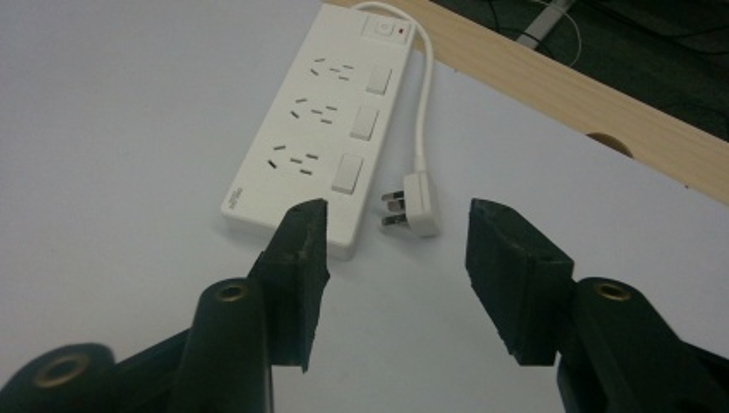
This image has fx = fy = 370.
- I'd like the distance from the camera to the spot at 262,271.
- Looks like 75 millimeters.
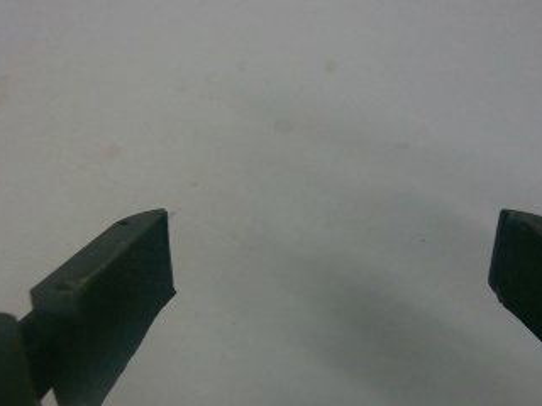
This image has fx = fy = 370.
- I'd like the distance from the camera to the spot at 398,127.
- Looks like 175 millimeters.
